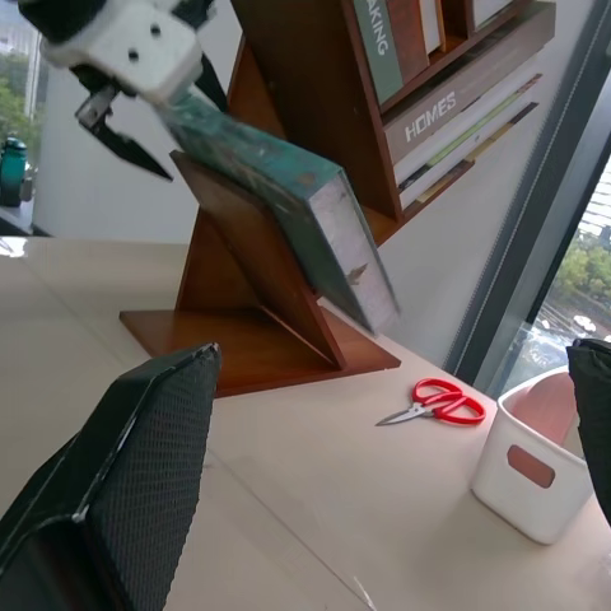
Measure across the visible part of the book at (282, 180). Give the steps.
Actual size ≈ 22.0 cm
Opposite edges: (207, 101), (395, 298)
Size in the image = √((395 - 207)² + (298 - 101)²) = 272 px
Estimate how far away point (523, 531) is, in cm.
41.1
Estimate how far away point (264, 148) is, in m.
0.355
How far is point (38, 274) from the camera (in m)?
0.562
